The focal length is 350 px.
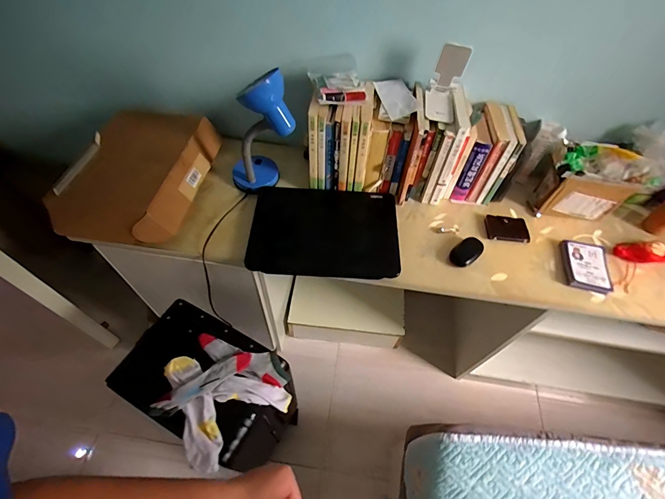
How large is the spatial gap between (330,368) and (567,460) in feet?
2.544

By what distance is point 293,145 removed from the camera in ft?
3.402

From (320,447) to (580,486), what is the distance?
737mm

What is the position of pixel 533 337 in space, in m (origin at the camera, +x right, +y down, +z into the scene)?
(0.704, 0.307, 1.219)

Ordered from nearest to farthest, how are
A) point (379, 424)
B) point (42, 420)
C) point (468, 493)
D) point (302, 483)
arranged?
1. point (468, 493)
2. point (302, 483)
3. point (379, 424)
4. point (42, 420)

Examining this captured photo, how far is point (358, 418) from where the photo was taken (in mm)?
1293

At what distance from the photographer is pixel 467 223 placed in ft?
2.994

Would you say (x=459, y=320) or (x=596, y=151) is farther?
(x=459, y=320)

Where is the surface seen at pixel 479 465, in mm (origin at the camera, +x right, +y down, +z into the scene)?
(333, 489, 785)

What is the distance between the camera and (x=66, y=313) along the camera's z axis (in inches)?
44.77

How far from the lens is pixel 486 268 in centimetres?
81.8

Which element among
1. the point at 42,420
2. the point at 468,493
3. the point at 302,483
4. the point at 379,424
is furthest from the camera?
the point at 42,420

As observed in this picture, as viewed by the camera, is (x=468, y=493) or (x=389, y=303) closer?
(x=468, y=493)

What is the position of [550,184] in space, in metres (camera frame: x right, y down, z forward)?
(0.556, -0.166, 0.885)

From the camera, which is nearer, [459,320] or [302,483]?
[302,483]

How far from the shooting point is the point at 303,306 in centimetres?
133.8

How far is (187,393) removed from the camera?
0.729 metres

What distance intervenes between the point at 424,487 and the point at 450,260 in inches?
20.95

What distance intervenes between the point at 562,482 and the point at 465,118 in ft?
2.739

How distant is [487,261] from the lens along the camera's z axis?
82.6 centimetres

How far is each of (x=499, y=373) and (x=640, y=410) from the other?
55.7 centimetres

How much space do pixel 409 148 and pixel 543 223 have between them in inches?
16.58

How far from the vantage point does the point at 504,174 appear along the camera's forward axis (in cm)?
85.4
